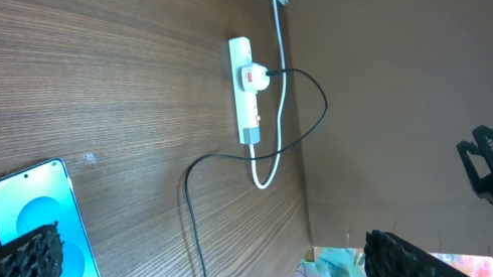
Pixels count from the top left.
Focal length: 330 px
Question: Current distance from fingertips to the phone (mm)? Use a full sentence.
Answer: From the fingertips, the distance to the phone comes to 227 millimetres.

